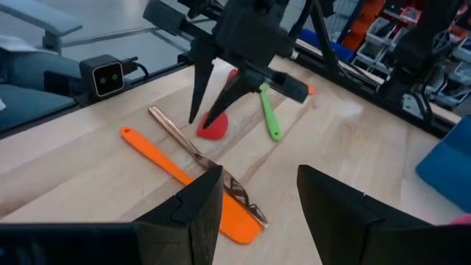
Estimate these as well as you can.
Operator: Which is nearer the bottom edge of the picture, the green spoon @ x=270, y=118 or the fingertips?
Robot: the fingertips
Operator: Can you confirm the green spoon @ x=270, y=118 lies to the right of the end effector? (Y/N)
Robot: Y
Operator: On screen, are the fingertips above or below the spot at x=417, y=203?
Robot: above
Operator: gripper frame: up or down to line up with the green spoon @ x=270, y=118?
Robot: down
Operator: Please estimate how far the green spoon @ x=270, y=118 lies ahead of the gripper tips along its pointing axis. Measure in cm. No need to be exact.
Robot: about 29 cm
